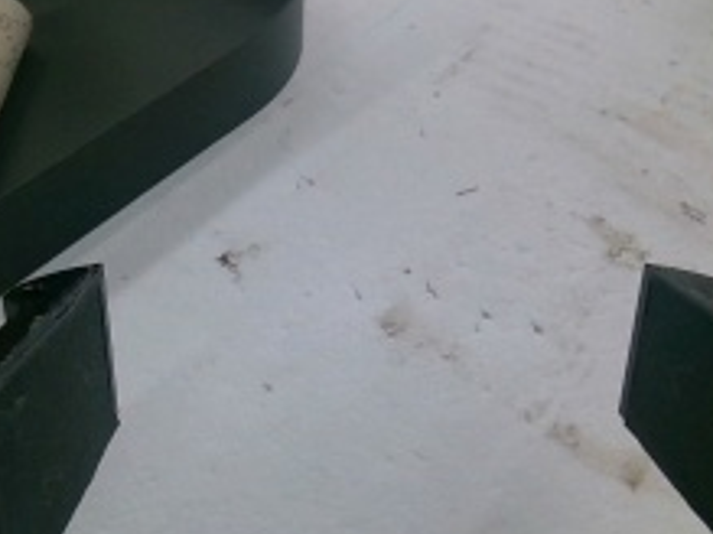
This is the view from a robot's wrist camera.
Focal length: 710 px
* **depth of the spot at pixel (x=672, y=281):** 100 mm.
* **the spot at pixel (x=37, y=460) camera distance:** 75 mm.
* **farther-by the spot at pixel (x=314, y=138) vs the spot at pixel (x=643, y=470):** 74 mm.
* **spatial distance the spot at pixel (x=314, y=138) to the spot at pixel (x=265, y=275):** 65 mm.
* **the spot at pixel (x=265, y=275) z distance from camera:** 197 mm.
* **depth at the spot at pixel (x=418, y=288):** 198 mm.
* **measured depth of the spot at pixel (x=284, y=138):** 240 mm.
